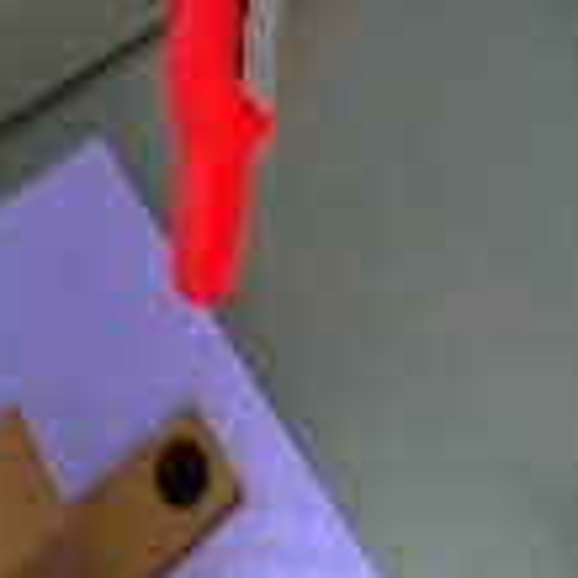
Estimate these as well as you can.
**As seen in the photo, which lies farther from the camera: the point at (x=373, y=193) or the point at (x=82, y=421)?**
The point at (x=373, y=193)

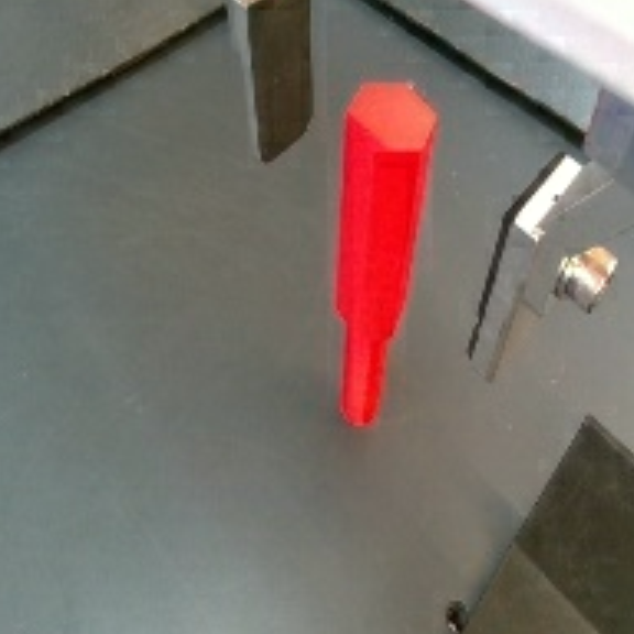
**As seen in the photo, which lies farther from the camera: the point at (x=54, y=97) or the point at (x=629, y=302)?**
The point at (x=54, y=97)

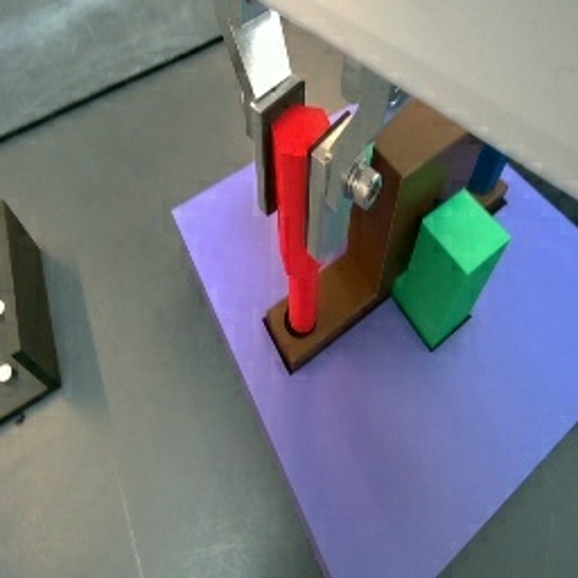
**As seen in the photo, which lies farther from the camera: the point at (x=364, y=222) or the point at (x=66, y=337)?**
The point at (x=66, y=337)

